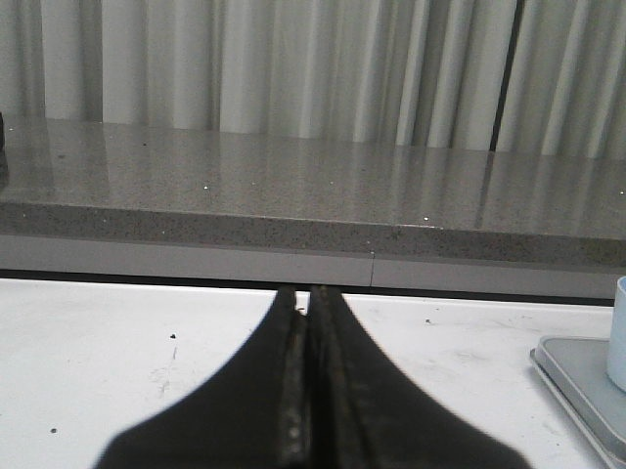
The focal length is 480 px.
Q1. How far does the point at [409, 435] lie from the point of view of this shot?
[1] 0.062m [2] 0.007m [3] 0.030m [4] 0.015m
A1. 1

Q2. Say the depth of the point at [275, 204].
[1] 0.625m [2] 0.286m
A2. 1

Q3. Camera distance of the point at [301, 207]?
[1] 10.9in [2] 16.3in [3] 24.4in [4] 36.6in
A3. 3

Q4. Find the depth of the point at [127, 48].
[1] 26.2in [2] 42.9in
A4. 2

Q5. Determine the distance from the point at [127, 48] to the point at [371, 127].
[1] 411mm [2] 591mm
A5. 2

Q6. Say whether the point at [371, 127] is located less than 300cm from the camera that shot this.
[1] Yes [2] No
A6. 1

